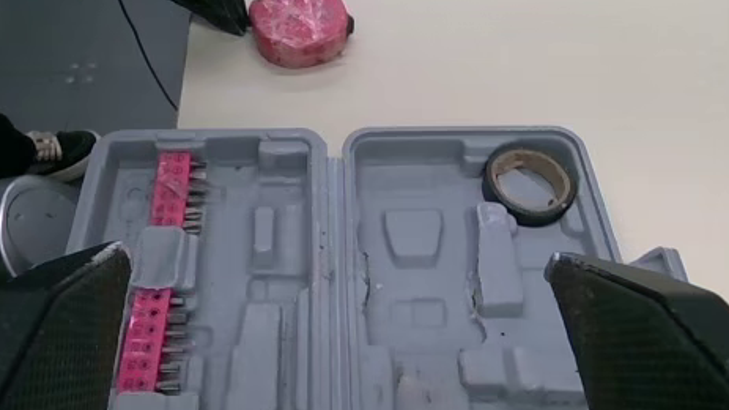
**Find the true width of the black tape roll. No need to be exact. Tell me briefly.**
The breadth of the black tape roll is about 4 cm.

